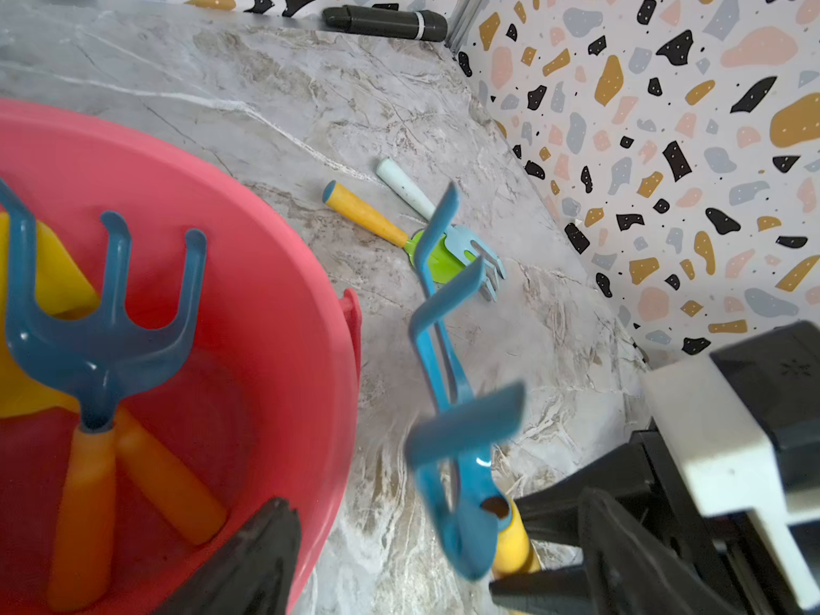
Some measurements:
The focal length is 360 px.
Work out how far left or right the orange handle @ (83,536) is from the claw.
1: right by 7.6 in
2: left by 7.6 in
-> 2
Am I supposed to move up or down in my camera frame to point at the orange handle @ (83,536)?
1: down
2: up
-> 1
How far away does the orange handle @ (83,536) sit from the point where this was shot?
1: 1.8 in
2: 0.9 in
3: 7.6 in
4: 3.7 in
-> 3
